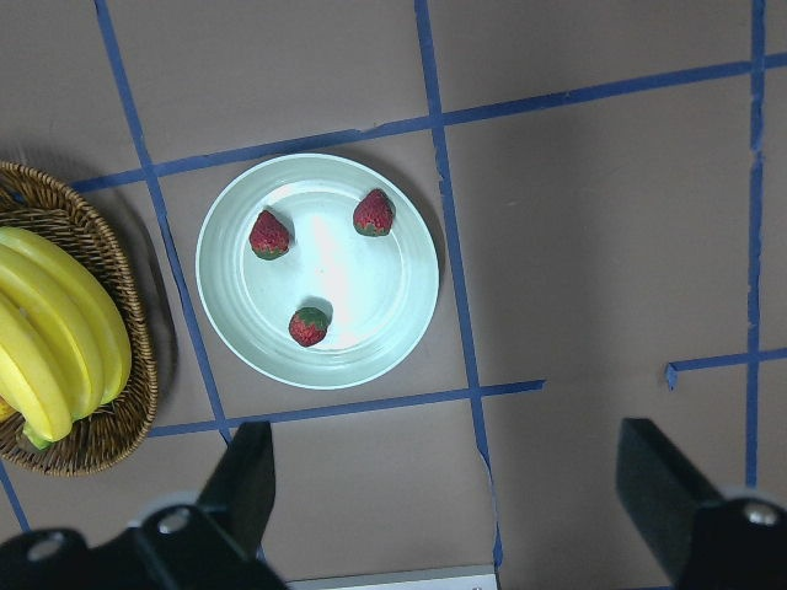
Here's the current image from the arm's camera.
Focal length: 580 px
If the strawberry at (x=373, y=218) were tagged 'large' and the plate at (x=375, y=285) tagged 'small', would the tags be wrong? Yes.
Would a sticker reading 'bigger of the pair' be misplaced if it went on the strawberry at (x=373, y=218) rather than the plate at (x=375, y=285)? Yes.
